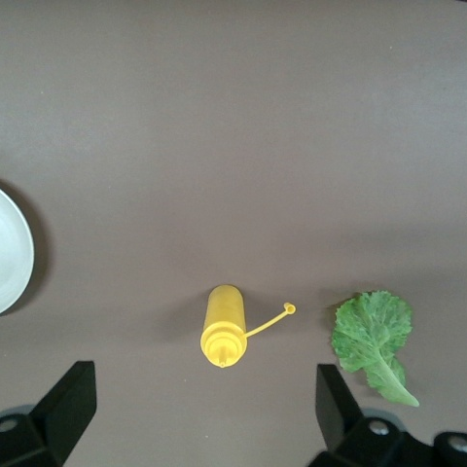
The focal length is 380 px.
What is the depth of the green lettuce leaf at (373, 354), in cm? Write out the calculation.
Actual size ≈ 14.0 cm
Edges: (368, 293), (376, 390)
Apparent size = √((376 − 368)² + (390 − 293)²) = 97 px
Distance from the camera = focal length × actual size / apparent size = 380 × 14.0 / 97 = 54.8 cm
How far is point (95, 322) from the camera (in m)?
0.525
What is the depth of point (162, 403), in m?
0.548
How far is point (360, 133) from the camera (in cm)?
48.5
